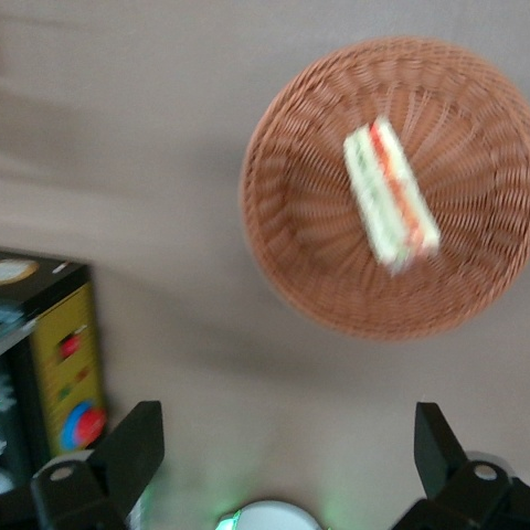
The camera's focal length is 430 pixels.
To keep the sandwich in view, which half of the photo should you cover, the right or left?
left

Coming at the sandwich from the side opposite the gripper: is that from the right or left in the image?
right

